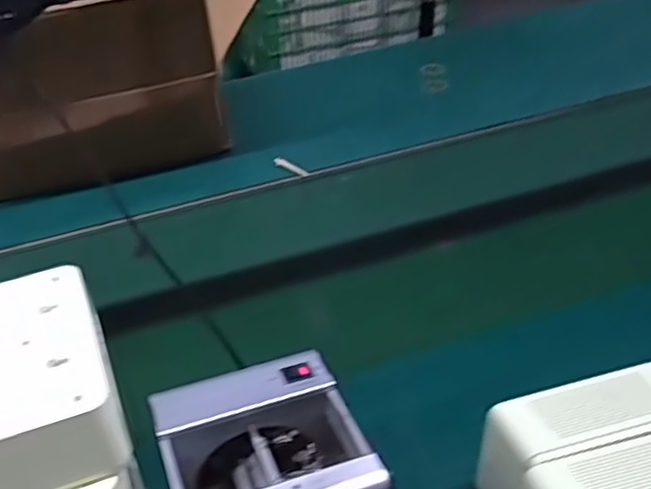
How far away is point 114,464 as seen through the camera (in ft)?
1.12

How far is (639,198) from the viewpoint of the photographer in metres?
1.11

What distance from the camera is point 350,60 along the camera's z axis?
66.54 inches

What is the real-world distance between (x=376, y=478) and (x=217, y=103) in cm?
72.7

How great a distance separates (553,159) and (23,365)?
41.00 inches

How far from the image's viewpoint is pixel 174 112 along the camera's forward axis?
0.99 meters

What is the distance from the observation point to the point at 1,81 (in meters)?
0.88

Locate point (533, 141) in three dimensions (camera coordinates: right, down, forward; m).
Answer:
(0.357, -0.176, 1.216)

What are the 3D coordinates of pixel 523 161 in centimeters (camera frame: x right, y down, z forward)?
(34.9, -14.5, 124.5)

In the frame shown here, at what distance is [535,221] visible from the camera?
4.246 ft

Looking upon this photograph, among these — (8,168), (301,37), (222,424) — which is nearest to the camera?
(222,424)

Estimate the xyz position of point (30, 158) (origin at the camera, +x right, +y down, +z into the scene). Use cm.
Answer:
(-43.9, -12.9, 93.9)

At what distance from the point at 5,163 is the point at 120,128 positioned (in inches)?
6.92

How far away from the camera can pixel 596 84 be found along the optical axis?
119.5cm

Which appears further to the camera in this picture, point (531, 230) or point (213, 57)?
point (531, 230)

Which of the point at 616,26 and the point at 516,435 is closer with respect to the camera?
the point at 516,435

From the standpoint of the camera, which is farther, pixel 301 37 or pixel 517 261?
pixel 301 37

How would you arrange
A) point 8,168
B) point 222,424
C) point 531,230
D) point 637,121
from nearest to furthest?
point 222,424 → point 8,168 → point 637,121 → point 531,230

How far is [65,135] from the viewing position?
94.3 cm

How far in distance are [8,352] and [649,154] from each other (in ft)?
3.23

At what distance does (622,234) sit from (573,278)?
0.466ft

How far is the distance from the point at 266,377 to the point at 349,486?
0.10 meters

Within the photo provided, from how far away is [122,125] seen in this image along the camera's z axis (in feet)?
3.19
